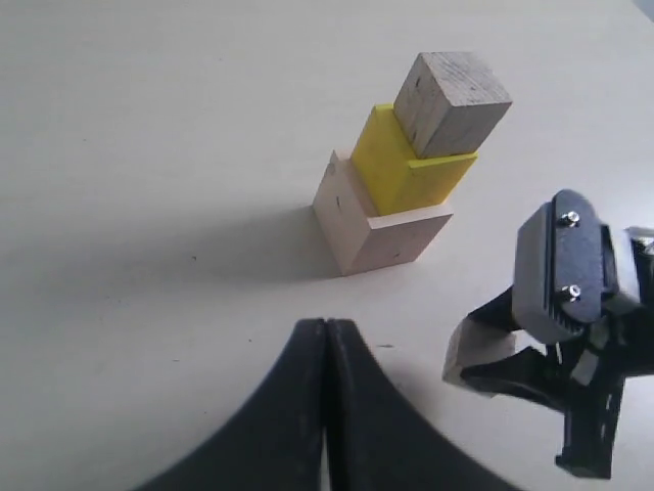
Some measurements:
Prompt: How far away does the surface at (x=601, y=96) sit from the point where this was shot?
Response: 0.720 metres

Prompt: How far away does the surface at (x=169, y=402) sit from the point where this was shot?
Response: 0.349 metres

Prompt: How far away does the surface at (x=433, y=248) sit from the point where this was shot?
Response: 0.487 metres

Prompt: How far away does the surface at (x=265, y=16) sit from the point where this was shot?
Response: 0.628 metres

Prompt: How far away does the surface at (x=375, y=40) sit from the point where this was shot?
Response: 0.660 metres

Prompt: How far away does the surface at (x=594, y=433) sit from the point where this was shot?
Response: 0.262 metres

